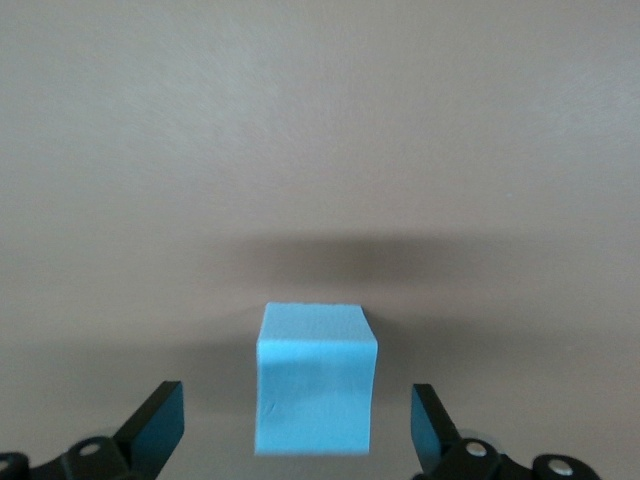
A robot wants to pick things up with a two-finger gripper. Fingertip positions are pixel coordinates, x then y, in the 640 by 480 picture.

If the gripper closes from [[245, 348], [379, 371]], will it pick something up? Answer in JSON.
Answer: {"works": true}

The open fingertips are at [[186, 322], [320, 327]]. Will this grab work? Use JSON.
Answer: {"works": false, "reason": "finger_hits_object"}

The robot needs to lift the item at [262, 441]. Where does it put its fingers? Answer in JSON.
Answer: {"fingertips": [[244, 368], [382, 370]]}

